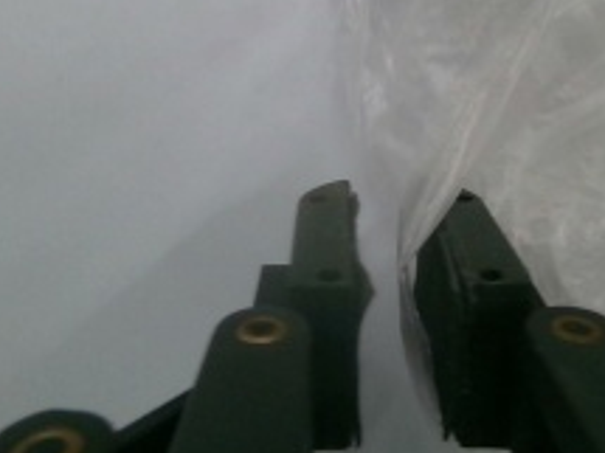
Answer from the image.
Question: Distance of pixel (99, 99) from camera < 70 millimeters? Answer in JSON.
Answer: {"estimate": false}

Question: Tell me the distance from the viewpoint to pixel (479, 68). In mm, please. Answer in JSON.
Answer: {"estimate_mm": 131}

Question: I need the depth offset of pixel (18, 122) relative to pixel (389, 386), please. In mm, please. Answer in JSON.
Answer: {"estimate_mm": 38}

